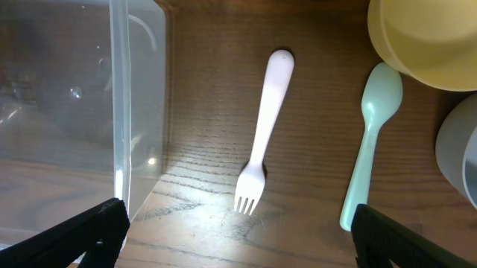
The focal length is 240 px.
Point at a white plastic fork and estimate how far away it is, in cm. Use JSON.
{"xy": [250, 183], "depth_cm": 22.6}
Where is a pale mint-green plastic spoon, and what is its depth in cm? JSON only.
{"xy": [381, 100], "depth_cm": 20.2}
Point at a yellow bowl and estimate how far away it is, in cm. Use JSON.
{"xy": [422, 30], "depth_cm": 19.6}
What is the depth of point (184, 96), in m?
0.220
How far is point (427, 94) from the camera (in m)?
0.206
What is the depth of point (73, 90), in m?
0.225
